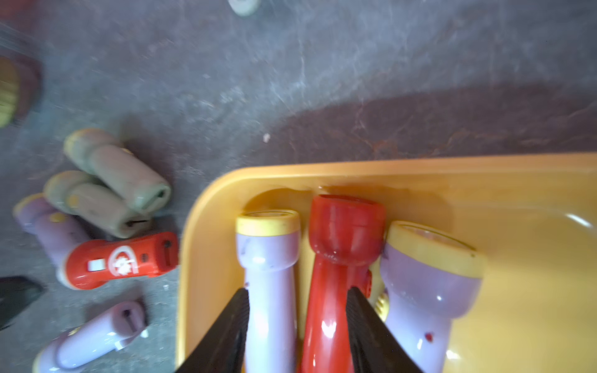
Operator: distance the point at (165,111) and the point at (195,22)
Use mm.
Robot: As the crow flies, the point at (165,111) to the point at (195,22) is 96mm.
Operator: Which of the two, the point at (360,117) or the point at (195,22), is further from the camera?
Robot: In this photo, of the point at (360,117) and the point at (195,22), the more distant one is the point at (195,22).
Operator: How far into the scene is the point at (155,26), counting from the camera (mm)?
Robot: Looking through the camera, the point at (155,26) is about 251mm away.
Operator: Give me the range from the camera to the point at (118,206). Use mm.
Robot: The point at (118,206) is at a depth of 207mm.
